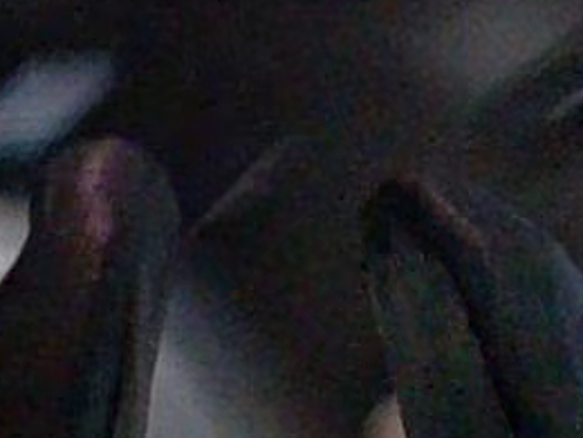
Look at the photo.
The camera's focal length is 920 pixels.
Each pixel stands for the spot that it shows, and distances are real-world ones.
Going straight from the spot at pixel (x=155, y=196) to the spot at pixel (x=106, y=272) covers 0.8 inches.
From where the picture was taken, the spot at pixel (x=525, y=373) is about 2.8 inches away.
As the crow flies, the spot at pixel (x=54, y=68) to the spot at pixel (x=581, y=407) is 11.5 inches.
In the real scene, the spot at pixel (x=525, y=373) and the spot at pixel (x=126, y=185) are separated by 1.6 inches, point to point.
Relative to the camera, the spot at pixel (x=155, y=196) sits at a depth of 3.7 inches.
The spot at pixel (x=581, y=407) has a depth from the camera of 2.7 inches.
The z-distance from the camera to the spot at pixel (x=106, y=272) is 3.0 inches.
